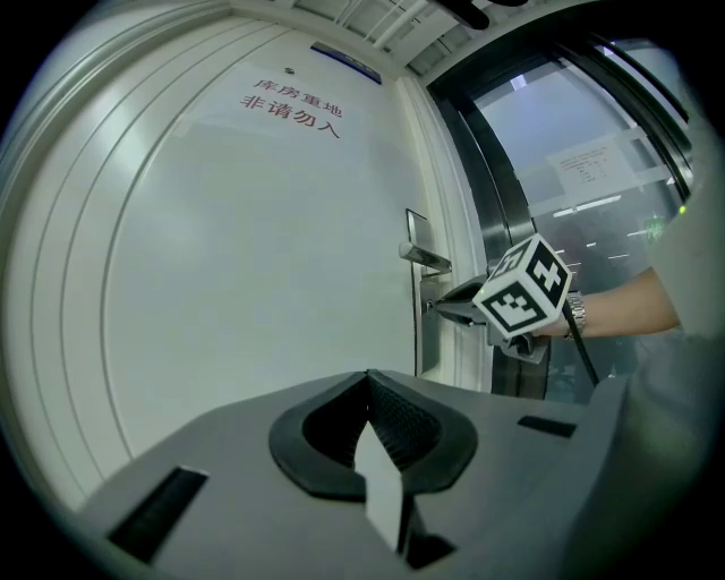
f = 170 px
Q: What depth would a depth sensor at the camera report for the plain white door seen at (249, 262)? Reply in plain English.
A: Depth: 164 mm.
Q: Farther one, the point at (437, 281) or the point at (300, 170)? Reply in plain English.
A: The point at (437, 281) is the more distant one.
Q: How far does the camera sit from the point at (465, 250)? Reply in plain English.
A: 364 mm or so.
